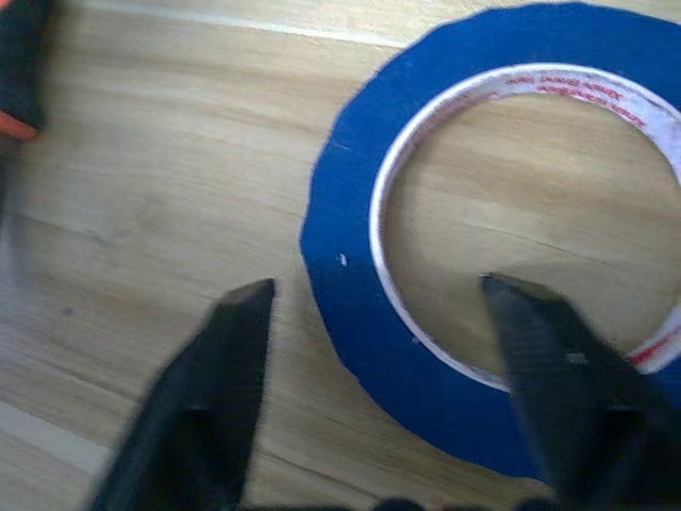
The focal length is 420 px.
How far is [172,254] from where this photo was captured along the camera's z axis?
0.129m

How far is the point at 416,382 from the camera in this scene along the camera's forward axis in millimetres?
103

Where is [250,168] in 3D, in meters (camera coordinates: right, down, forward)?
(-0.026, -0.027, 0.128)

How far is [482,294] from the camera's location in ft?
0.358

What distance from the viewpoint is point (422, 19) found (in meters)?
0.125

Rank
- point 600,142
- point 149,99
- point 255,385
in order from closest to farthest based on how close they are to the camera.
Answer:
point 255,385
point 600,142
point 149,99

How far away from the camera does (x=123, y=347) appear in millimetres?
128

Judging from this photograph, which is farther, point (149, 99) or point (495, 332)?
point (149, 99)

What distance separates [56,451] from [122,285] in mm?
54

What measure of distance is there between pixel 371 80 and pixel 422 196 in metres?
0.036

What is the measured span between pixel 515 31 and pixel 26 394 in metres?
0.182

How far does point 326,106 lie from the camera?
127 mm

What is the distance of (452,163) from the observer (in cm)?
11.7

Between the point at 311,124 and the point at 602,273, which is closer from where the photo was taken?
the point at 602,273

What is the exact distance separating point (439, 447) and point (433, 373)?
18 mm

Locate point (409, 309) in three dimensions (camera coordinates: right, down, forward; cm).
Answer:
(2.0, 1.4, 11.3)

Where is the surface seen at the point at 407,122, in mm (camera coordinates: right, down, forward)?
(19, -36, 114)

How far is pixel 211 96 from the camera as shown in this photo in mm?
136

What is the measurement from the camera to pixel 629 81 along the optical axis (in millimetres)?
105

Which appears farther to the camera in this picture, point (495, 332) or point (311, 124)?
point (311, 124)

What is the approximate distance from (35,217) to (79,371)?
55 millimetres

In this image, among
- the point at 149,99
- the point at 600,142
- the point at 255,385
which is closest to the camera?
the point at 255,385
